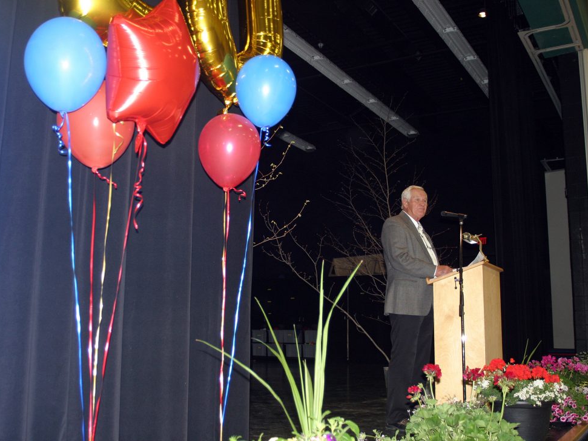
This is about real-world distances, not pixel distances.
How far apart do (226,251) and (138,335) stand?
2.49 feet

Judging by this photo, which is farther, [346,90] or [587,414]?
[346,90]

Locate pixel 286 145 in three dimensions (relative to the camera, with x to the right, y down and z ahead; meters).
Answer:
(-0.15, -1.41, 10.76)

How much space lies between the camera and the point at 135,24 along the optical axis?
195 centimetres

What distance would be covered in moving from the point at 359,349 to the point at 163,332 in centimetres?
860

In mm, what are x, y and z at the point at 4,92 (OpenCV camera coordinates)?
(-956, -421, 1894)

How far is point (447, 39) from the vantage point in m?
6.91

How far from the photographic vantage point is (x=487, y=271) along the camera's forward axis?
10.3 feet

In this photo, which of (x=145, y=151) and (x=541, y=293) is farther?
(x=541, y=293)

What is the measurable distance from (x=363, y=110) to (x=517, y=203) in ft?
13.3

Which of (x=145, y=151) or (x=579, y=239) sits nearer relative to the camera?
(x=145, y=151)

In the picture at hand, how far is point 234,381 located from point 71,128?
155 centimetres

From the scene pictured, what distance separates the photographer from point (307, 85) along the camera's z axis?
870 centimetres

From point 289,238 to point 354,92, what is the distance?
3.48m

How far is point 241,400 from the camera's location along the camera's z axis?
296cm

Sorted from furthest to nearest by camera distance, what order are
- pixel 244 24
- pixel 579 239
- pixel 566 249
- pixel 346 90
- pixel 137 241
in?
pixel 566 249 → pixel 346 90 → pixel 579 239 → pixel 244 24 → pixel 137 241

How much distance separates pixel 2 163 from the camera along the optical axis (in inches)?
75.0

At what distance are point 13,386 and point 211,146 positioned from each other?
1230mm

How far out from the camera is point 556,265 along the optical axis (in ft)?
33.6

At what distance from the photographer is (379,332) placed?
1047cm

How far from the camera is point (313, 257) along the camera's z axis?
10.4 meters

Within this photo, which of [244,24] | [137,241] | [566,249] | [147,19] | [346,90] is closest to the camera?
[147,19]

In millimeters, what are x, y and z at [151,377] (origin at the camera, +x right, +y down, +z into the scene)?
(-597, 656, 2401)
